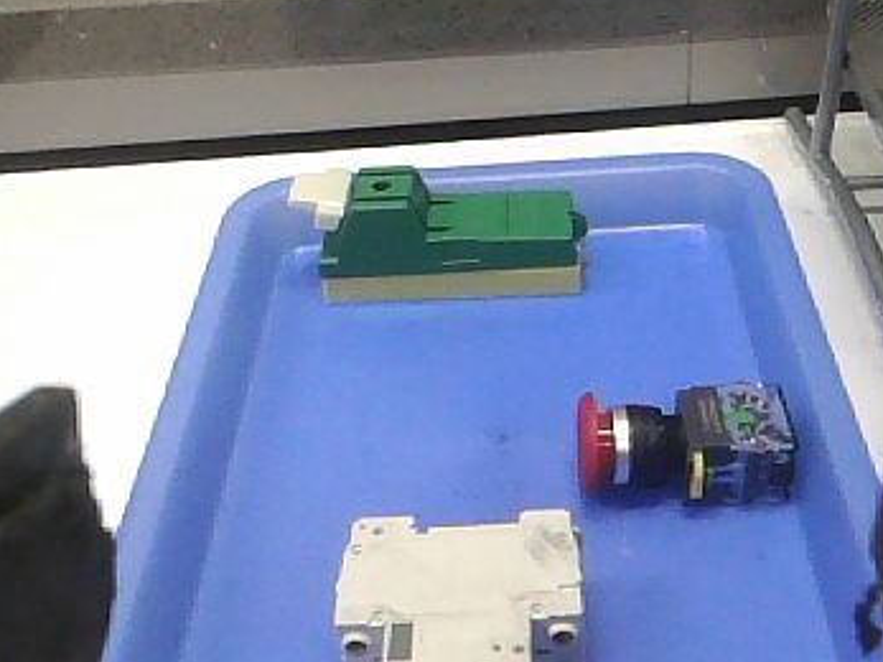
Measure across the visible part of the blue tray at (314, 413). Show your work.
Real span ≈ 25.6 cm
Edge pixels: (134, 496), (871, 463)
Apparent span = √((871 - 134)² + (496 - 463)²) = 738 px
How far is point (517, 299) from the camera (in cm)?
56.5
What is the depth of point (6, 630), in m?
0.089
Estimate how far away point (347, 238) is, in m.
0.554
